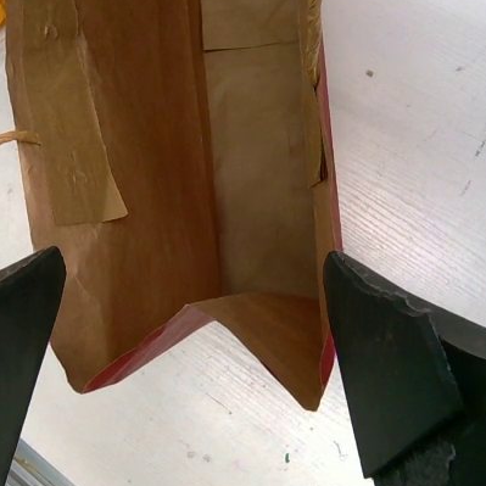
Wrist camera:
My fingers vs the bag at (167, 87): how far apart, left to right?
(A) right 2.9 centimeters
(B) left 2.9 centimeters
B
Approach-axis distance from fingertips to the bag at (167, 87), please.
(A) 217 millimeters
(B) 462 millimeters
A
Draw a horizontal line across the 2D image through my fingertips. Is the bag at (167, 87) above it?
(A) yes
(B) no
A
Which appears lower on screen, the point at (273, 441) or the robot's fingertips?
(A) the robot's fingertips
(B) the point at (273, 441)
B
